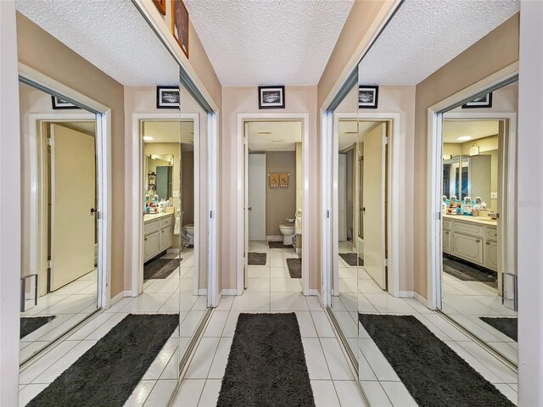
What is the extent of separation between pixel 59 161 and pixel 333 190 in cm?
221

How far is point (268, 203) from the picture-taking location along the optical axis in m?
6.54

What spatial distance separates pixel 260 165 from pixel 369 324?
536 cm

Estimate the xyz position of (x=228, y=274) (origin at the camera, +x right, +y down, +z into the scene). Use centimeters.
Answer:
(-52, 85, 288)

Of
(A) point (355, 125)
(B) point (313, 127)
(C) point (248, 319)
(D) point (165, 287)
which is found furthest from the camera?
(B) point (313, 127)

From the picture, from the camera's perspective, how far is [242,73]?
2539 millimetres

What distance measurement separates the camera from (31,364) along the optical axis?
1.86 ft

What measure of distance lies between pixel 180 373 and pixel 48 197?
1485 millimetres

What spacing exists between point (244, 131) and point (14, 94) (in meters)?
2.56

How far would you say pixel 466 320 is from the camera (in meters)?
0.69

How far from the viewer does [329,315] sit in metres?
2.36

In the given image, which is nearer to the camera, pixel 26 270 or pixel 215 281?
pixel 26 270

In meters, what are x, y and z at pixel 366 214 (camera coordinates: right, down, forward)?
(0.64, 0.07, 1.62)

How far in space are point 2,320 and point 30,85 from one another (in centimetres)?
51

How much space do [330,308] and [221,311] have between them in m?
1.13

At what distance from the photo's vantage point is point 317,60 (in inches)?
91.3

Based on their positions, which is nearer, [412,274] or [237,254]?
[412,274]

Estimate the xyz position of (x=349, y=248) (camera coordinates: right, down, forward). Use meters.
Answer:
(0.67, 0.39, 2.08)

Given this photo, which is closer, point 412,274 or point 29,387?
point 29,387

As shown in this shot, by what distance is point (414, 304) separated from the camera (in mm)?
990

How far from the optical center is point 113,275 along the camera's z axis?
0.94m

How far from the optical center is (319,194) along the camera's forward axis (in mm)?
2705

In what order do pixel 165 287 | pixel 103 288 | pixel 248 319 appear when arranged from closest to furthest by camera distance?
1. pixel 103 288
2. pixel 165 287
3. pixel 248 319
